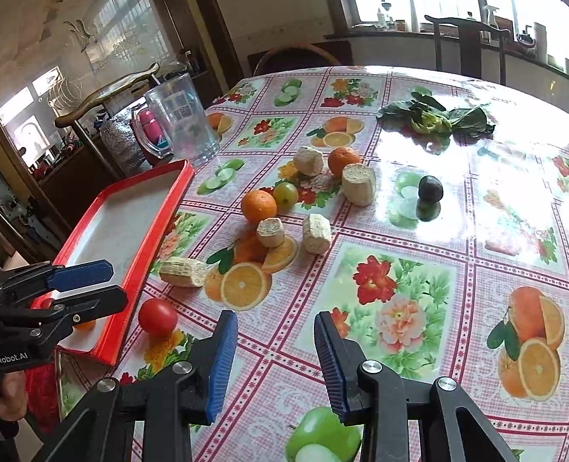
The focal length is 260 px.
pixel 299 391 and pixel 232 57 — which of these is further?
pixel 232 57

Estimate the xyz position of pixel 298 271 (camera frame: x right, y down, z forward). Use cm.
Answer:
(1.2, 3.2, 20.9)

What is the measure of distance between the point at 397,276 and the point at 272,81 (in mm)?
487

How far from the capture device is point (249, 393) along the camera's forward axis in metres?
0.15

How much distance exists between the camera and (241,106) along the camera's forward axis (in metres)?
0.48

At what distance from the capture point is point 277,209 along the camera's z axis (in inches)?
10.21

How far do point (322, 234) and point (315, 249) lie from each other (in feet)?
0.05

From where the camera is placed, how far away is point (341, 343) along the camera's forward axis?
0.09 metres

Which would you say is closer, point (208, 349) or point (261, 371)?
point (208, 349)

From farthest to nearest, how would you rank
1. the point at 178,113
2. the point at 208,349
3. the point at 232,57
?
the point at 232,57, the point at 178,113, the point at 208,349

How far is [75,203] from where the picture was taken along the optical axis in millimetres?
951

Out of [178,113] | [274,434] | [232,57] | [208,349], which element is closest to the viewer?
[208,349]

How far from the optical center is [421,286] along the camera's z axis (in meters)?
0.17

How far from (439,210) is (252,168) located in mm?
240

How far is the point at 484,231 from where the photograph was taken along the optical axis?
7.35 inches

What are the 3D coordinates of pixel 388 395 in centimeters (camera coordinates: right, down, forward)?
(3.1, 4.7, 6.1)

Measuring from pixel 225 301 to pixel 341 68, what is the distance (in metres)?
0.49

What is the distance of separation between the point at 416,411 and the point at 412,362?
0.09 m

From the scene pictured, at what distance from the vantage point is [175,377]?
2.61 inches

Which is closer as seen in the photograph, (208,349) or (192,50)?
(208,349)

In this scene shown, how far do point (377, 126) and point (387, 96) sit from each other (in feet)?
0.31

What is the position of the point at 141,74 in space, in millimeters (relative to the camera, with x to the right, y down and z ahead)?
(-508, -585, 724)

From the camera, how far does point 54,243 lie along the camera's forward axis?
0.90 meters
